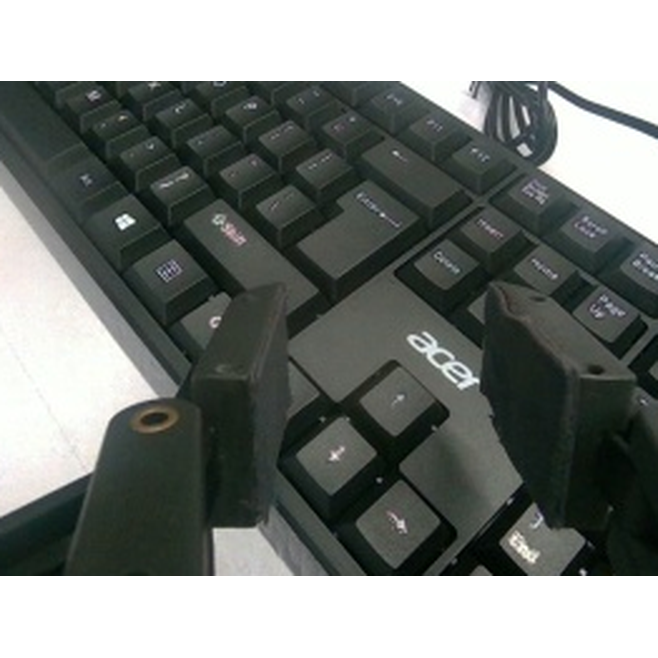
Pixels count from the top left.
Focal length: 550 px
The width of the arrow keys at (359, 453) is 17 millimetres.
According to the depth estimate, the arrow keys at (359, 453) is 119 millimetres from the camera.
